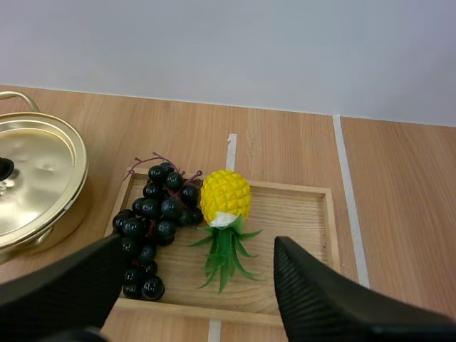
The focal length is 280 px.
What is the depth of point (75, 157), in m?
0.301
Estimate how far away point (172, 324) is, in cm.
28.4
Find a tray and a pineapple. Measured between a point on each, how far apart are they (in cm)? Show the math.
Tray: at (299, 214), depth ≈ 34.6 cm
Pineapple: at (226, 196), depth ≈ 29.0 cm
Gap across the image ≈ 9.5 cm
Depth gap = 34.6 − 29.0 = 5.6 cm
Straight-line distance = √(gap across the image² + depth gap²) = √(9.5² + 5.6²) = 11.0 cm
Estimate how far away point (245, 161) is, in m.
0.396
